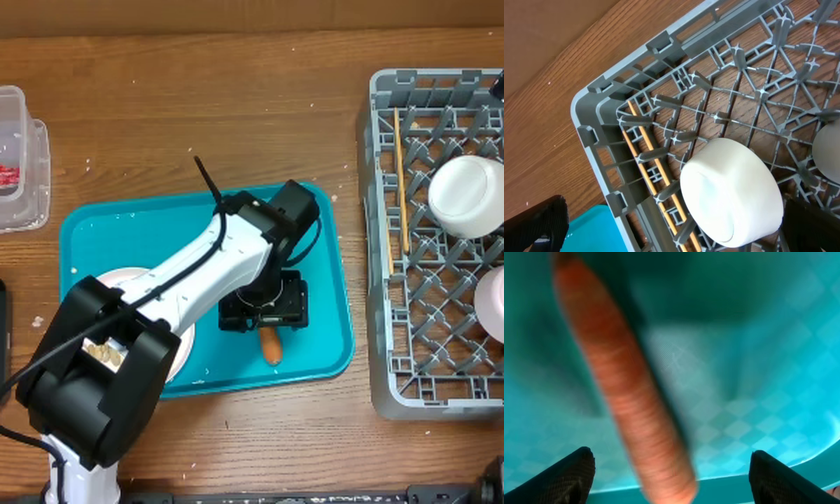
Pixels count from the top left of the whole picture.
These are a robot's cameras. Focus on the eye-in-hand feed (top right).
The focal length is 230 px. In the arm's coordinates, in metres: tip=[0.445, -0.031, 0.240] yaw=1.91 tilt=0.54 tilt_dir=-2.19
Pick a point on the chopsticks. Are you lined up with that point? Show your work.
Chopsticks: at (661, 169)
Where the gripper would land: (719, 162)
Gap right in the image ≈ -0.095 m
Gap up in the image ≈ -0.029 m
Image right, in the arm's axes = (cos(yaw), sin(yaw)) = (cos(1.91), sin(1.91)) = (-0.333, 0.943)
Image up, in the arm's axes = (-sin(yaw), cos(yaw)) = (-0.943, -0.333)
Move = gap right × image right + gap up × image up = -0.095 × (-0.333, 0.943) + (-0.029) × (-0.943, -0.333) = (0.059, -0.080) m
Goal = tip + move = (0.445, -0.031) + (0.059, -0.080) = (0.504, -0.111) m
Length of the move = √(0.059² + (-0.080)²) = 0.099 m
Lined up (within 0.02 m)? 0.099 ≥ 0.02, so no
